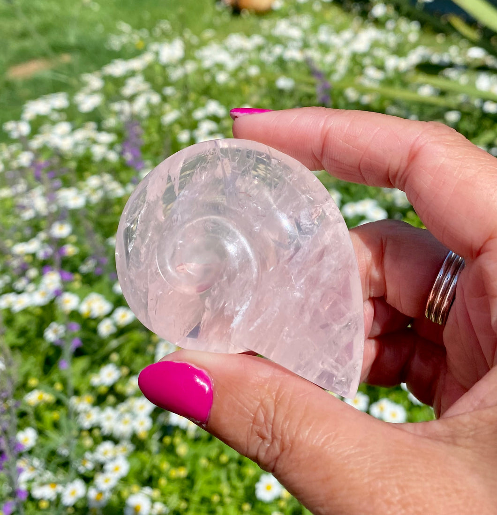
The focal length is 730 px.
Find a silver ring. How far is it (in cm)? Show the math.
Location: (444, 289)
Opposite edges: (433, 321), (455, 254)
Apparent span = sqrt((455 - 433)^2 + (321 - 254)^2) = 71 px
Real span: about 1.9 cm
Distance from the camera = focal length * real span / apparent span = 730 * 1.9 / 71 = 19.5 cm
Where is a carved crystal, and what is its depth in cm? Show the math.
Location: (245, 260)
Opposite edges: (140, 182), (361, 351)
Apparent span = sqrt((361 - 140)^2 + (351 - 182)^2) = 278 px
Real span: about 6.5 cm
Distance from the camera = focal length * real span / apparent span = 730 * 6.5 / 278 = 17.1 cm
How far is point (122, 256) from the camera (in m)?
0.17
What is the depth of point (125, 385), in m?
0.25
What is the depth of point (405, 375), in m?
0.21
